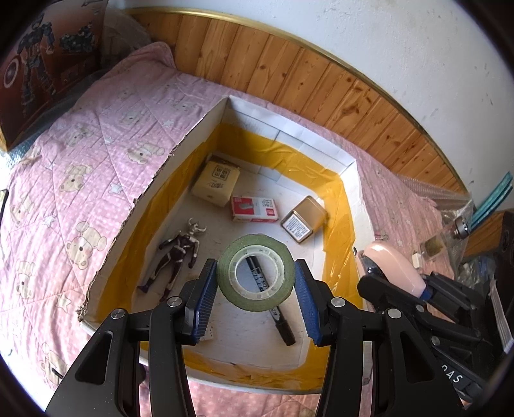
Operator: How far does the camera sit from the black marker?
Robot: 22.1 centimeters
Operator: How far does the camera sit from the tissue pack?
Robot: 27.6 centimeters
Operator: How far does the camera sit from the gold tin?
Robot: 27.2 centimeters
Operator: How far does the camera sit from the red staple box?
Robot: 28.9 centimeters
Operator: How far does the camera sit from the green tape roll?
Robot: 24.3 centimeters
